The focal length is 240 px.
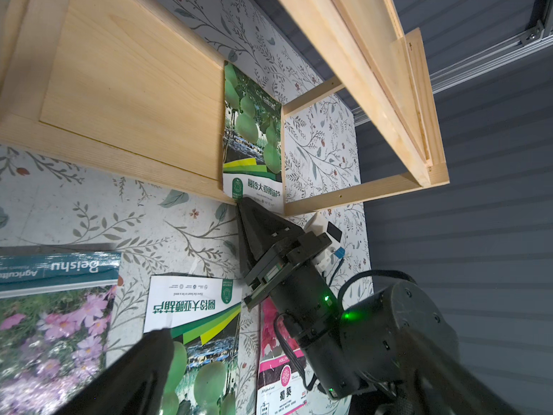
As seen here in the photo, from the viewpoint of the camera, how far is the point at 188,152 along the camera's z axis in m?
0.252

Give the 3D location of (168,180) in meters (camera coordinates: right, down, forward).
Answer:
(-0.103, -0.024, 0.231)

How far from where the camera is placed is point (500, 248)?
0.526 meters

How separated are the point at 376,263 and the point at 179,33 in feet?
2.211

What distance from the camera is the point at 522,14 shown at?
0.493m

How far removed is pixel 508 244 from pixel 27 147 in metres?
0.772

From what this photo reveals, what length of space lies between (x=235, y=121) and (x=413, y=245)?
572 millimetres

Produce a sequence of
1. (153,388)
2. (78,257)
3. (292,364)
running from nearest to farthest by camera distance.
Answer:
(153,388) < (78,257) < (292,364)

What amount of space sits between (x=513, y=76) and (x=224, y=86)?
691 mm

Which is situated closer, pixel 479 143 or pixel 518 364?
pixel 518 364

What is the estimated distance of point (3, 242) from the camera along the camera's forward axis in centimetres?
16.0

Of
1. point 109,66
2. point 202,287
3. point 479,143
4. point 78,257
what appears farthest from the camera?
point 479,143

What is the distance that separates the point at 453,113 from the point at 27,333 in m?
0.841

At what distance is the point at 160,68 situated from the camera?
0.241 m

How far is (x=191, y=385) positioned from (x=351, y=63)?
27.8 cm

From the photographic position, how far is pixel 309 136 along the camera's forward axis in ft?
1.638

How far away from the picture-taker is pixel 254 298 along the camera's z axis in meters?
0.270

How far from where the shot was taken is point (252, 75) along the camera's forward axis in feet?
1.272

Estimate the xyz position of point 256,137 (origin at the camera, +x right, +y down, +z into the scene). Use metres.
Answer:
(-0.028, -0.091, 0.332)

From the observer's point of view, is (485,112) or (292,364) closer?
(292,364)

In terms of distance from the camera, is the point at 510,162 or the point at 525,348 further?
the point at 510,162

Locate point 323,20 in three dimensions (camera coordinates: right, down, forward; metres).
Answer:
(0.016, -0.059, 0.080)

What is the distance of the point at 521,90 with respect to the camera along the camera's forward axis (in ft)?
1.769
